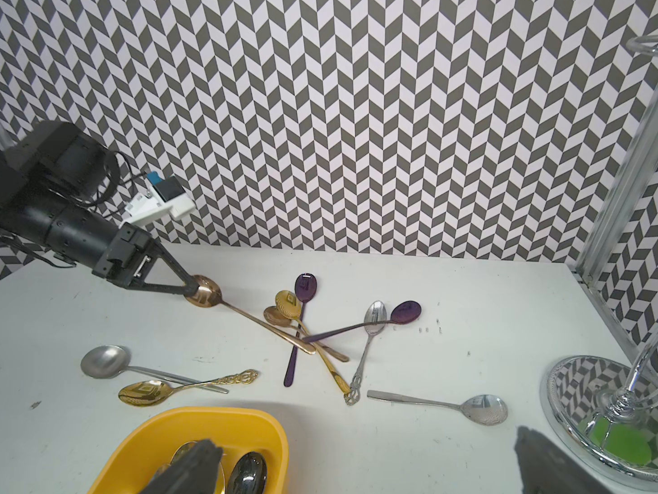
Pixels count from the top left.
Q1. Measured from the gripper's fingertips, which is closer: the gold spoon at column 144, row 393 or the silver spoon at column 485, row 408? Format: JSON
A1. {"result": "silver spoon"}

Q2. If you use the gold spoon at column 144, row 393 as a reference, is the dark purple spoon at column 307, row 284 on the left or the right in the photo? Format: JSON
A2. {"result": "right"}

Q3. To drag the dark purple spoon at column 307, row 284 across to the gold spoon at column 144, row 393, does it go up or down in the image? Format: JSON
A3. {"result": "down"}

